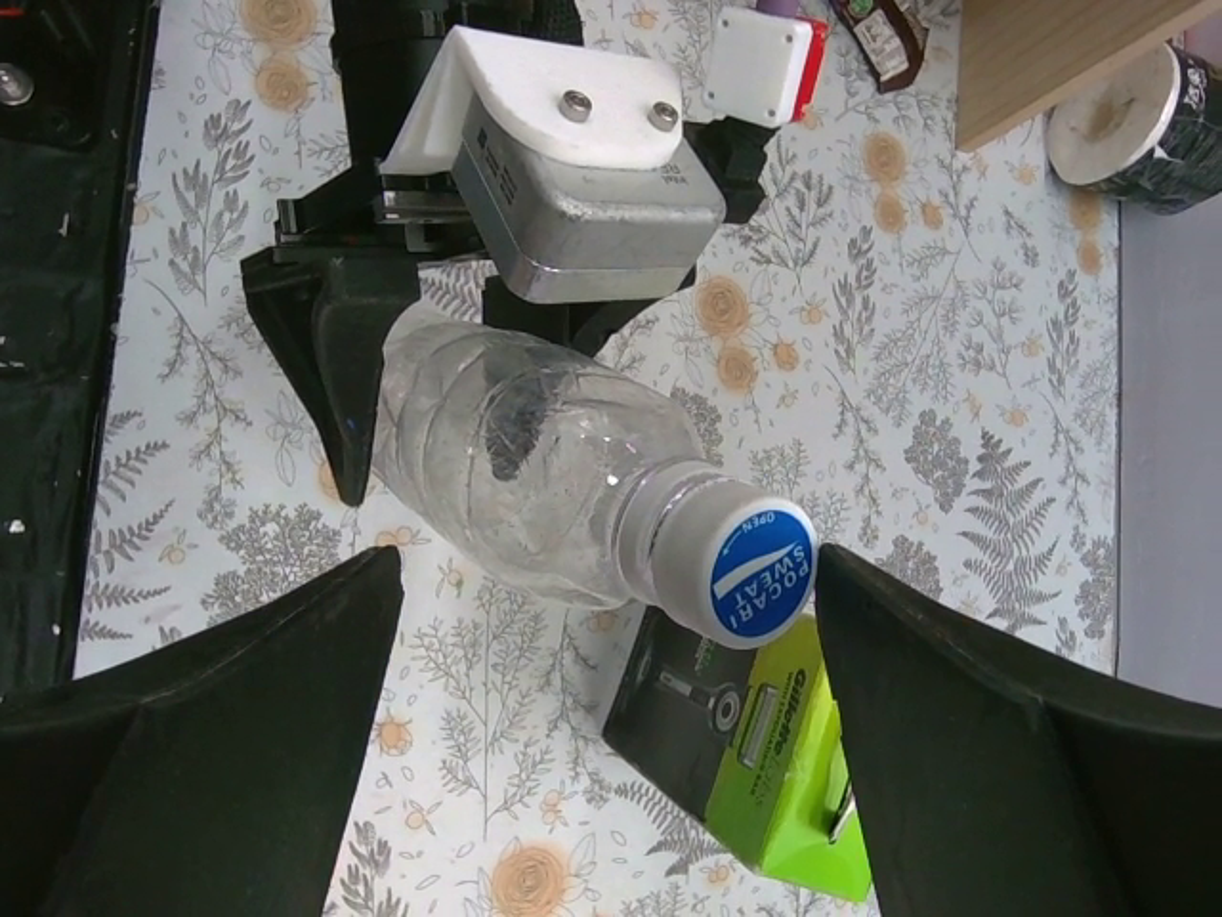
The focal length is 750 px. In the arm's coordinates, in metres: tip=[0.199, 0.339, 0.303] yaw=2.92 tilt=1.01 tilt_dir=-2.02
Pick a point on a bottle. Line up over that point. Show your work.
Bottle: at (566, 476)
Spot straight below the gripper: (594, 562)
Error right in the picture: about -0.005 m
Error up in the picture: about 0.018 m
Picture right, in the arm's axes = (cos(yaw), sin(yaw)) = (cos(2.92), sin(2.92)) = (-0.976, 0.220)
Picture up, in the arm's axes = (-sin(yaw), cos(yaw)) = (-0.220, -0.976)
Move = error right * picture right + error up * picture up = -0.005 * (-0.976, 0.220) + 0.018 * (-0.220, -0.976) = (0.001, -0.019) m
Target = tip + move = (0.199, 0.339) + (0.001, -0.019) = (0.200, 0.320) m
Length of the move = sqrt(0.001^2 + (-0.019)^2) = 0.019 m
Already lined up (within 0.02 m)? 0.019 < 0.02, so yes
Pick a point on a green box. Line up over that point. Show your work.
Green box: at (732, 730)
Spot straight below the gripper: (594, 562)
Error right in the picture: about 0.115 m
Error up in the picture: about -0.077 m
Picture right, in the arm's axes = (cos(yaw), sin(yaw)) = (cos(2.92), sin(2.92)) = (-0.976, 0.220)
Picture up, in the arm's axes = (-sin(yaw), cos(yaw)) = (-0.220, -0.976)
Move = error right * picture right + error up * picture up = 0.115 * (-0.976, 0.220) + (-0.077) * (-0.220, -0.976) = (-0.095, 0.100) m
Target = tip + move = (0.199, 0.339) + (-0.095, 0.100) = (0.104, 0.439) m
Length of the move = sqrt((-0.095)^2 + 0.100^2) = 0.138 m
Already lined up (within 0.02 m)? 0.138 >= 0.02, so no
